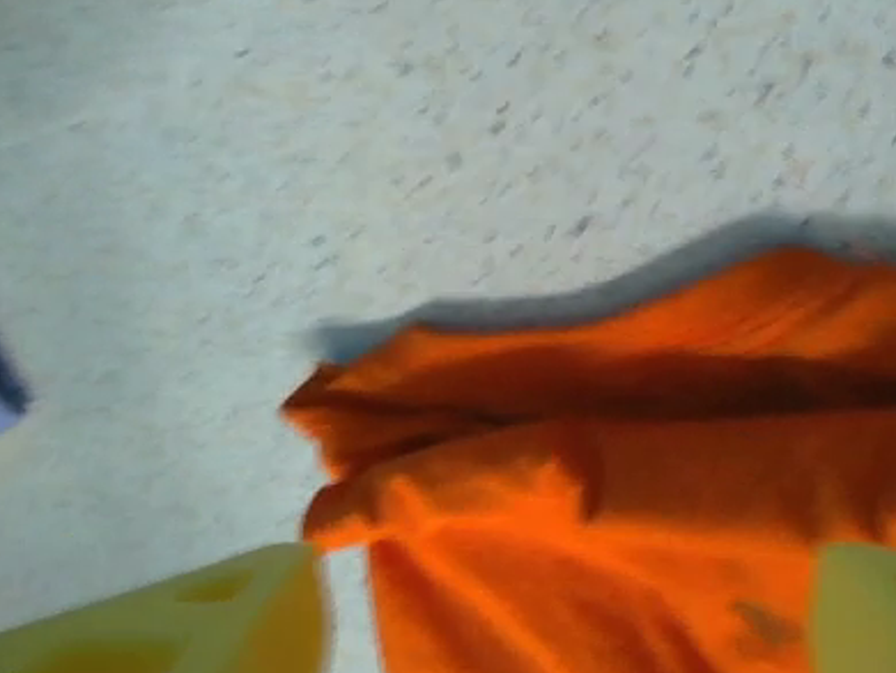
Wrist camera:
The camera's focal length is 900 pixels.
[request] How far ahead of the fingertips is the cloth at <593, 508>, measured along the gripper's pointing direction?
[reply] 11.7 cm
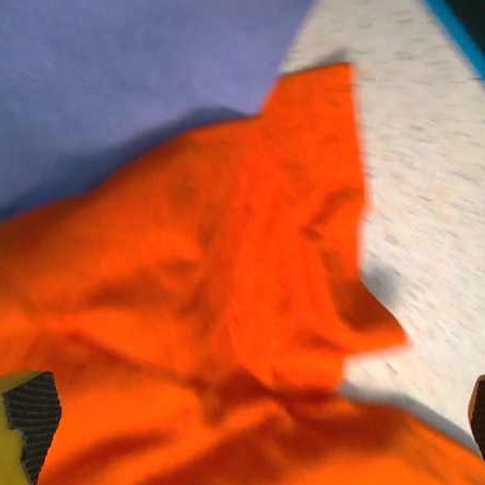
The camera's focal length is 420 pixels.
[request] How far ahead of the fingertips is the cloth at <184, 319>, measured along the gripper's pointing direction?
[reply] 6.7 cm
